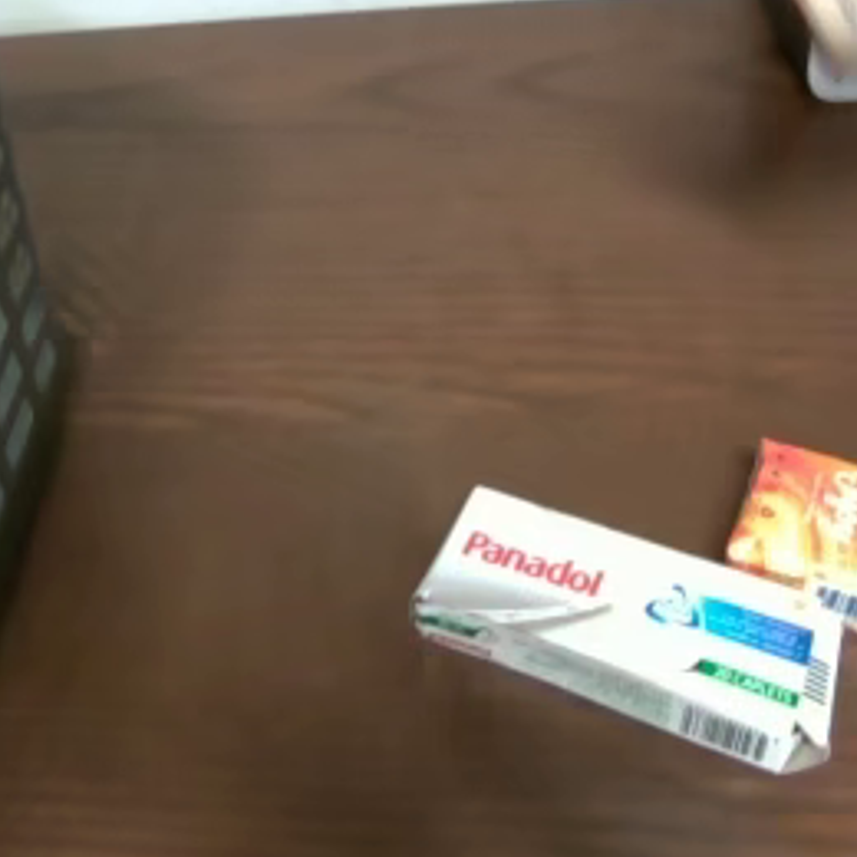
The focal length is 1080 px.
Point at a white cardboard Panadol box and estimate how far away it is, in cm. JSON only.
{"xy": [697, 647], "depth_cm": 32.7}
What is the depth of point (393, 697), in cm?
34.7
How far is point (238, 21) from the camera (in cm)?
67.5
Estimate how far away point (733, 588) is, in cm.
34.1
